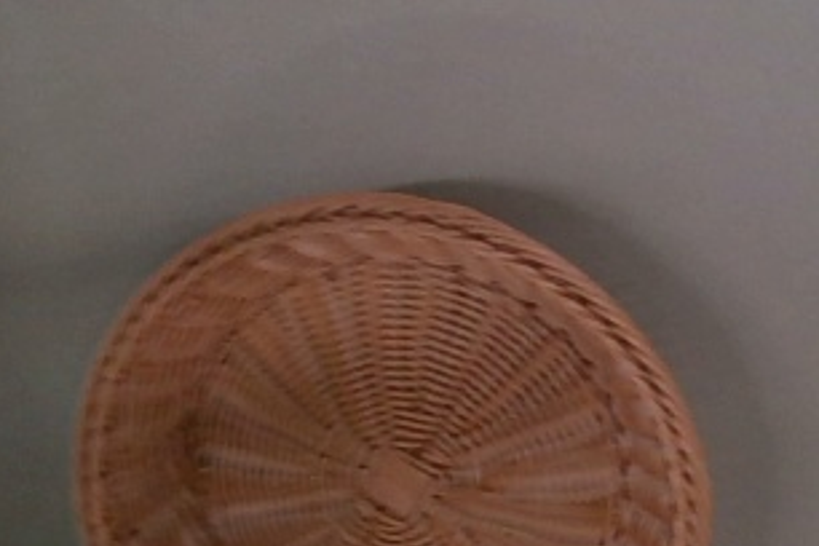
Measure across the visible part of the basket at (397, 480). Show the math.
True size ≈ 28.8 cm
Opposite edges: (81, 493), (707, 493)
Size in pixels = 707 - 81 = 626 px
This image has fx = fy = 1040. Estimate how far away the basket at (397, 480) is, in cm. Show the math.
Distance = focal length * true size / size in pixels = 1040 * 28.8 / 626 = 47.8 cm
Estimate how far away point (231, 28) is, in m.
0.486
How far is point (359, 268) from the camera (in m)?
0.487
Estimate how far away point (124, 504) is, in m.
0.494
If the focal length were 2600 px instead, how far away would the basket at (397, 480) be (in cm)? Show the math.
Distance = focal length * true size / size in pixels = 2600 * 28.8 / 626 = 119.6 cm
